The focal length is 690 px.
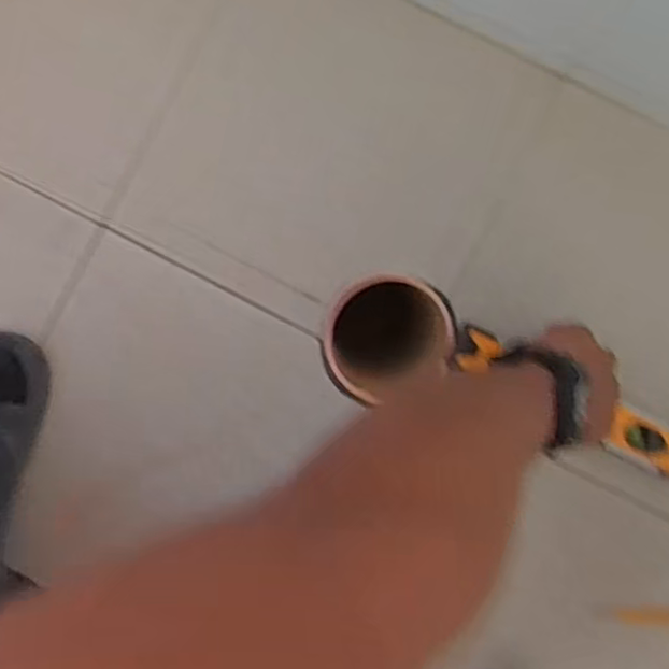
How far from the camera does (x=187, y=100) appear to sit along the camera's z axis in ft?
1.963

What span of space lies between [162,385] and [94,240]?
141 millimetres

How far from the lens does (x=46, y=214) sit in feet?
1.979

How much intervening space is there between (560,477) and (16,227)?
52.0cm

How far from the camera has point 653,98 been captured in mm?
512

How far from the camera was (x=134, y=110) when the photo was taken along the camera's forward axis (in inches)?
23.19

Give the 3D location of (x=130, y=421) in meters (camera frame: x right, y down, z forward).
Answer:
(-0.178, 0.072, 0.613)

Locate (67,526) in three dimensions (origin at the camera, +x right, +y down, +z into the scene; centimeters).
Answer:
(-22.4, 15.7, 59.7)

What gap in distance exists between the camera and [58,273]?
0.602 meters

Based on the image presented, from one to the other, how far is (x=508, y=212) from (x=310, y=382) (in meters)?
0.226

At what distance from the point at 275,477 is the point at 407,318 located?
0.330 m

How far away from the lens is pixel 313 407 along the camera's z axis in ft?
1.947

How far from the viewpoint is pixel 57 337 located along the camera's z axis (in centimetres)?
60.7

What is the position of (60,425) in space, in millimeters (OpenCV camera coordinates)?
(-236, 75, 605)

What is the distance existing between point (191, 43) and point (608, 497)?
1.714 ft

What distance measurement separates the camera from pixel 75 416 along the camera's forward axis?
0.607 m

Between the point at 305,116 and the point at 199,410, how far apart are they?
0.907 ft

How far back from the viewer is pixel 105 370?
2.004 ft
